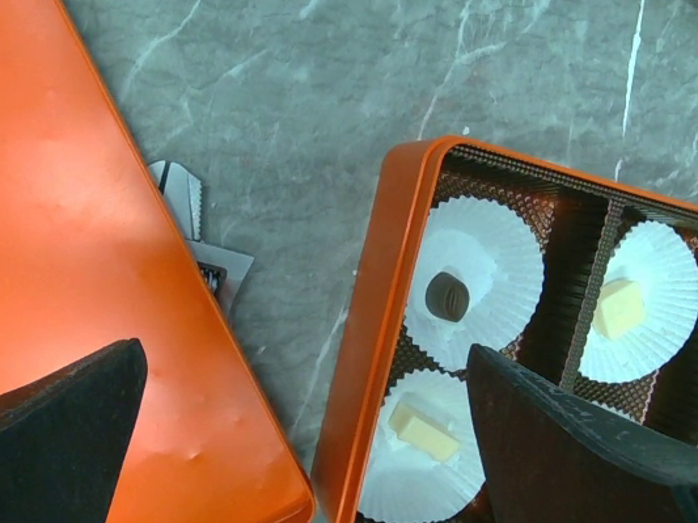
Input: Keeping the orange box at (x=579, y=210) where it is, which way must the white pleated paper cup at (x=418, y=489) be moved to reach it, right or left?
Output: right
Input: In the image, to move the white pleated paper cup to the orange box at (x=579, y=210), is the direction down or up?
Output: up
